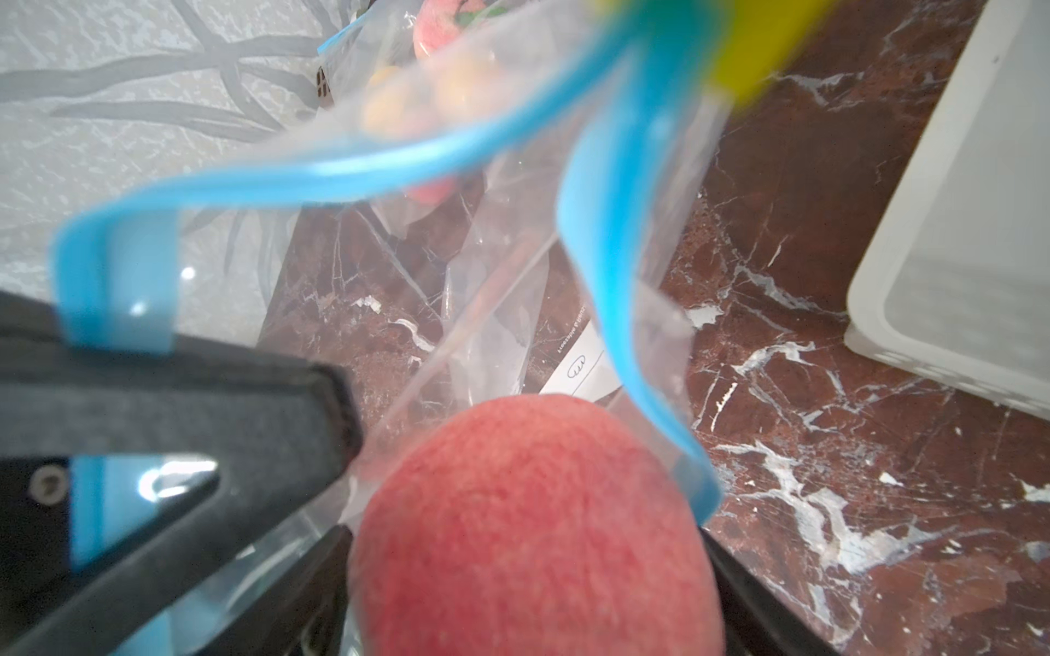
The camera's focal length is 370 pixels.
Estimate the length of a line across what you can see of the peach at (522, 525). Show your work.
Actual span ≈ 6.8 cm
Endpoints: (361, 525), (695, 525)
Span in the image = 695 - 361 = 334 px
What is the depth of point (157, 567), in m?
0.049
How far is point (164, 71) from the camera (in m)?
0.427
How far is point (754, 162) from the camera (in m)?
0.242
